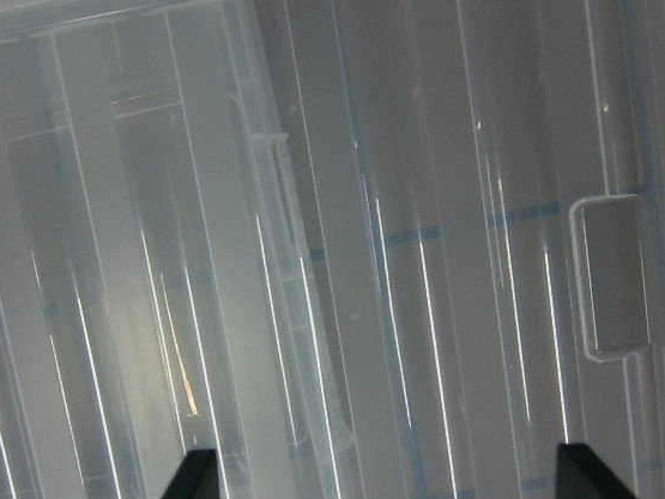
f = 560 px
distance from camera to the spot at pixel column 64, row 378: 48.7 cm
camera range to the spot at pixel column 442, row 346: 47.6 cm
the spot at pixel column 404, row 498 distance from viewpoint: 49.1 cm
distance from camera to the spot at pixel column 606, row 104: 44.9 cm
